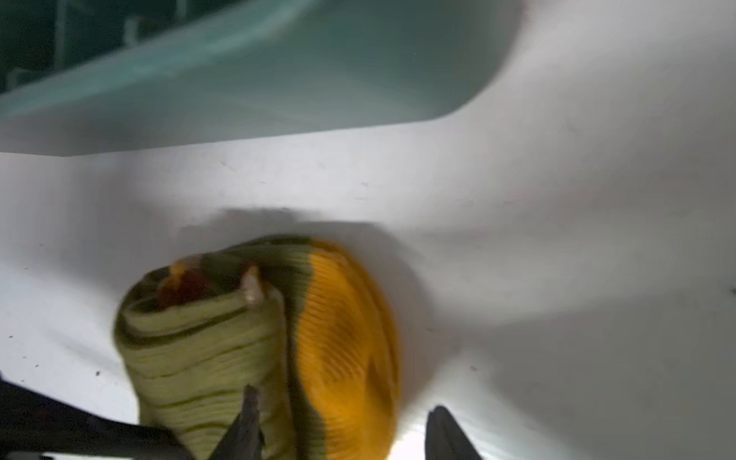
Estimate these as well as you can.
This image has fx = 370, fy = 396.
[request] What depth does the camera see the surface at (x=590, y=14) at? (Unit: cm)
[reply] Approximately 9.3 cm
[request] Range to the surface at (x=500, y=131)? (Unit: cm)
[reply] Approximately 10.6 cm
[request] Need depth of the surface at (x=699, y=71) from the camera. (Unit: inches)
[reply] Approximately 3.4 in
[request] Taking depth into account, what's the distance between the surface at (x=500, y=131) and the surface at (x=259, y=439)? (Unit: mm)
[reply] Approximately 100 mm
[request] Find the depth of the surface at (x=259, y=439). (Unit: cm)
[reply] Approximately 9.4 cm
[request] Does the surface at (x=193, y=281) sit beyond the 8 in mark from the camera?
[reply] No
